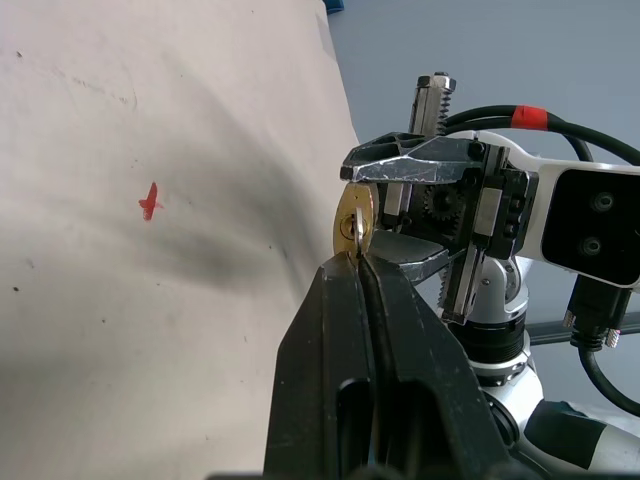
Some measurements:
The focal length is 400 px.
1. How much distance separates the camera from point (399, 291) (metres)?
About 0.075 metres
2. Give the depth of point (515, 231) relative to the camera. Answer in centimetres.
About 16.4 centimetres
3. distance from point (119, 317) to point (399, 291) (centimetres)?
About 9.3 centimetres
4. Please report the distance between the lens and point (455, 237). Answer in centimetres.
About 16.9 centimetres
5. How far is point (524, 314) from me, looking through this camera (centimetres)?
About 29.1 centimetres
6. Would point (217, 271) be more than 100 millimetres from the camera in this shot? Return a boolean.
True
